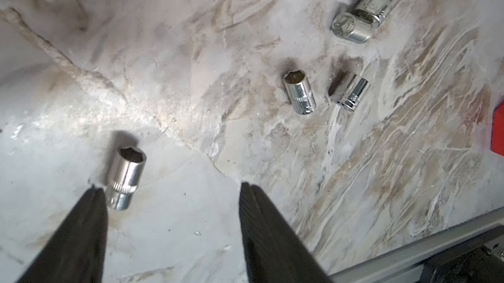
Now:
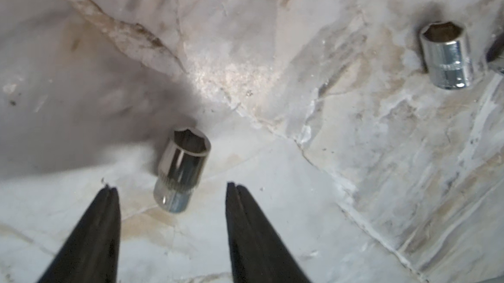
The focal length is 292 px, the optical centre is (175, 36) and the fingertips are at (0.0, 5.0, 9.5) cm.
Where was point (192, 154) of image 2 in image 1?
[136, 164]
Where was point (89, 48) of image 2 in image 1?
[61, 89]
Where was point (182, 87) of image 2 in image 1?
[127, 116]
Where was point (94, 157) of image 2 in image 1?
[58, 172]
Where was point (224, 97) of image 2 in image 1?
[156, 123]
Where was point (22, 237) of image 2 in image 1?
out of view
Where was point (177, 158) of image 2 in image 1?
[124, 169]
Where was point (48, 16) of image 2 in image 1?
[34, 67]
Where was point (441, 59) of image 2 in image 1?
[295, 94]
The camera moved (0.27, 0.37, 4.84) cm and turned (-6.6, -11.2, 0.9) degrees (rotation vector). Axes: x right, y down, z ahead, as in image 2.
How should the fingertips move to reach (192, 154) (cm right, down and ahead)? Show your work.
Same point in image 1: (136, 164)
Lens distortion: small, but non-square pixels can throw off triangulation
Depth ≈ 9.7 cm
Right of the camera ≈ 0.6 cm
Down from the camera ≈ 3.7 cm
From the fingertips = (right, down, depth) - fingertips = (0.6, 3.7, 9.7) - (0.0, 5.0, 9.5) = (0.6, -1.3, 0.2) cm
Would closing now pinch that exact spot? maybe
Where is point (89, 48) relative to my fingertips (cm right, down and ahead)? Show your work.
Same point in image 1: (61, 89)
Lens distortion: small
Corrected for the turn = (61, 89) rotated by (6.6, 11.2, -0.9) degrees = (125, 54)
Parallax in x = 125 - 89 = 36 px
Pixels from centre = 125 - 175 = -50 px
Depth = (focal length * move right - pixels from centre * move ahead) / parallax = (292 * 0.27 - (-50) * 4.84) / 36 = (78.84 - (-242)) / 36 = 320.84 / 36 = 8.9 cm
Right of the camera = (x - centre x) * depth / focal length = (89 - 175) * 8.9 / 292 = -2.6 cm
Down from the camera = (y - centre y) * depth / focal length = (48 - 36) * 8.9 / 292 = 0.4 cm
From the fingertips = (right, down, depth) - fingertips = (-2.6, 0.4, 8.9) - (0.0, 5.0, 9.5) = (-2.6, -4.6, -0.6) cm
Would closing now pinch that exact spot? no
